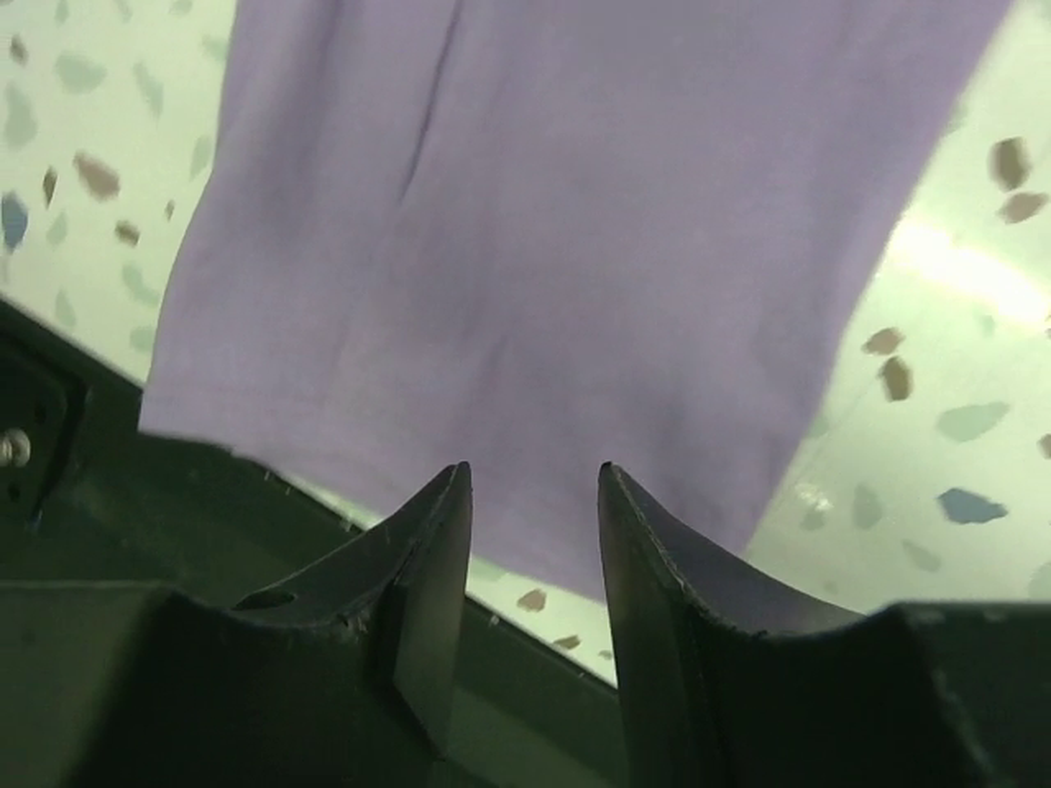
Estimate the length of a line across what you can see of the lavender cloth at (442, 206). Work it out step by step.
Actual size ≈ 21.8 cm
Endpoints: (218, 149), (851, 311)
Apparent size = √((851 - 218)² + (311 - 149)²) = 653 px
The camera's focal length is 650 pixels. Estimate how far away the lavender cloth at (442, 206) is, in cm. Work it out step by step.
Depth = focal length · actual size / apparent size = 650 · 21.8 / 653 = 21.7 cm
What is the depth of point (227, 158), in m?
0.23
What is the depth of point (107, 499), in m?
0.26
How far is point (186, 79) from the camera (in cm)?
22.2
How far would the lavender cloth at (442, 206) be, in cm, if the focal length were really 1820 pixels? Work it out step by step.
Depth = focal length · actual size / apparent size = 1820 · 21.8 / 653 = 60.8 cm
